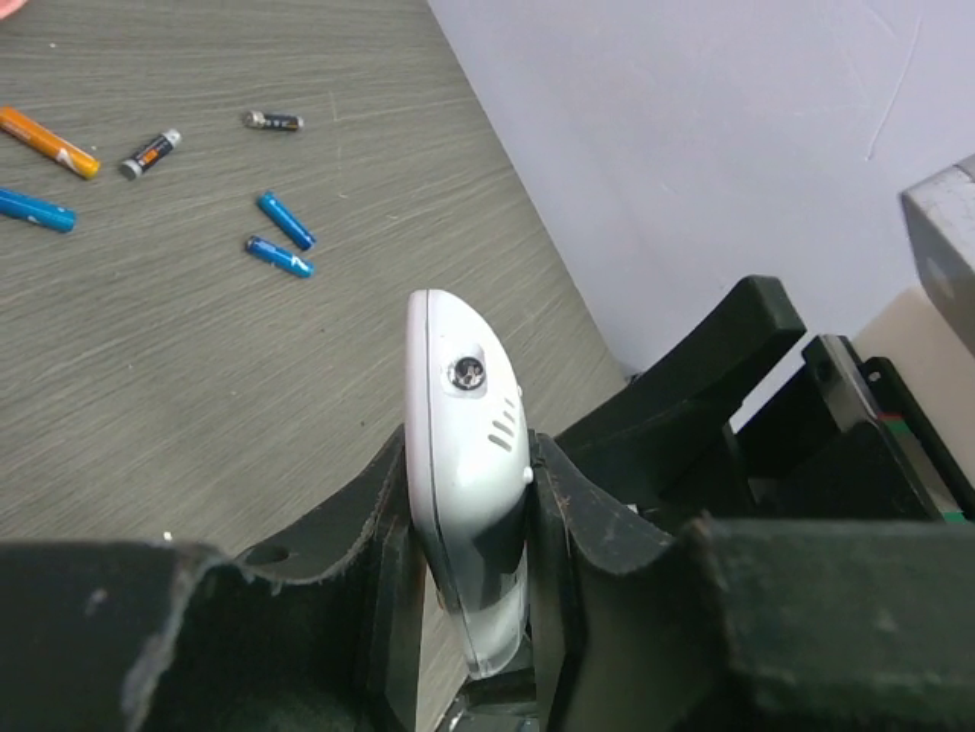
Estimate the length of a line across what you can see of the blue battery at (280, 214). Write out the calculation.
Actual size ≈ 4.3 cm
Opposite edges: (261, 195), (311, 246)
Size in pixels = √((311 − 261)² + (246 − 195)²) = 71 px
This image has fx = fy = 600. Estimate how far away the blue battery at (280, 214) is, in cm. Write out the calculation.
Depth = focal length × actual size / size in pixels = 600 × 4.3 / 71 = 36.3 cm
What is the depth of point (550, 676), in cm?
8.3
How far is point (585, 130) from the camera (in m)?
0.64
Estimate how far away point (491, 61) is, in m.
0.65
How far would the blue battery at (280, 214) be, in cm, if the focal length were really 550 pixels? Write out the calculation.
Depth = focal length × actual size / size in pixels = 550 × 4.3 / 71 = 33.3 cm
